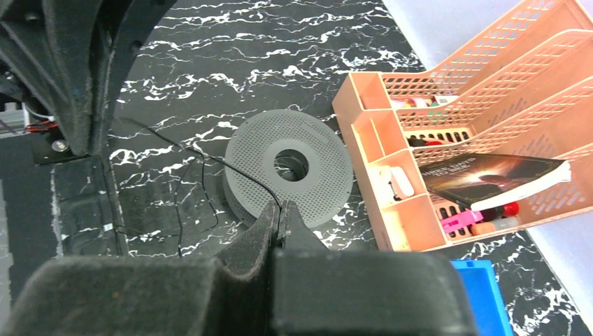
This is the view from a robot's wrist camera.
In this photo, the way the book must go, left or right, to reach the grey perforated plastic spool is left.
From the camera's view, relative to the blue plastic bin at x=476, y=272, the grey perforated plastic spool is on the left.
